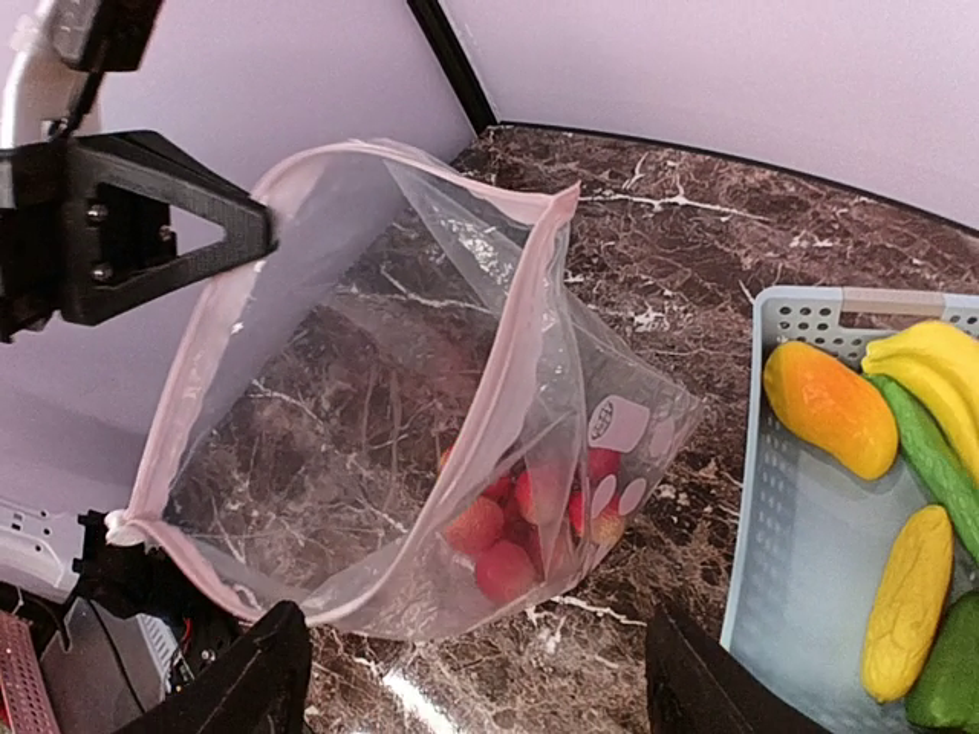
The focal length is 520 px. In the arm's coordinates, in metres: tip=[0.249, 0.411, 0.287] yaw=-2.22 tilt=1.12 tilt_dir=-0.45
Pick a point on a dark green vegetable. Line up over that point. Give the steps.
Dark green vegetable: pixel (926, 450)
Going straight down, the gripper lands at: (632, 674)
Offset right in the picture ~ 0.223 m
Offset up in the picture ~ 0.093 m
Picture right, in the arm's axes = (cos(yaw), sin(yaw)) = (cos(-2.22), sin(-2.22)) = (-0.605, -0.797)
Picture up, in the arm's axes = (-sin(yaw), cos(yaw)) = (0.797, -0.605)
Move = offset right * picture right + offset up * picture up = 0.223 * (-0.605, -0.797) + 0.093 * (0.797, -0.605) = (-0.061, -0.234) m
Goal = tip + move = (0.249, 0.411) + (-0.061, -0.234) = (0.188, 0.177) m
Length of the move = sqrt((-0.061)**2 + (-0.234)**2) = 0.242 m
Lined up before the move (within 0.02 m)? 0.242 >= 0.02, so no
